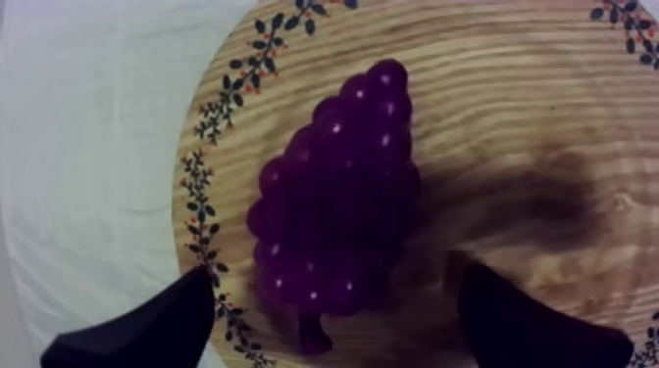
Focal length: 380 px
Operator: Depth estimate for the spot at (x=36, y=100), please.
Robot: roughly 25.5 cm
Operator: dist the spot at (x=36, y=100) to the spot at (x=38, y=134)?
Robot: roughly 3.1 cm
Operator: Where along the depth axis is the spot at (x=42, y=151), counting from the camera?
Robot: roughly 26.2 cm
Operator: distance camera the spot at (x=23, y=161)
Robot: roughly 27.5 cm
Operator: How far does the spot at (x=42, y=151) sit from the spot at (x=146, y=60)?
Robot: roughly 15.4 cm
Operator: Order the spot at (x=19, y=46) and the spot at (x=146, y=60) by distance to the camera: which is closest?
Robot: the spot at (x=146, y=60)
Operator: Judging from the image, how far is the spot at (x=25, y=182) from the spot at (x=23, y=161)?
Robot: roughly 2.0 cm
